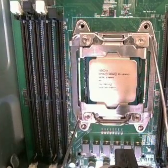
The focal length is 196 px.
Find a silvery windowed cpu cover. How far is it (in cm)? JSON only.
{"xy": [113, 42], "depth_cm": 16.6}
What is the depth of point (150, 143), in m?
0.195
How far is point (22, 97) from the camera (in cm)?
18.9
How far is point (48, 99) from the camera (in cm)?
18.7
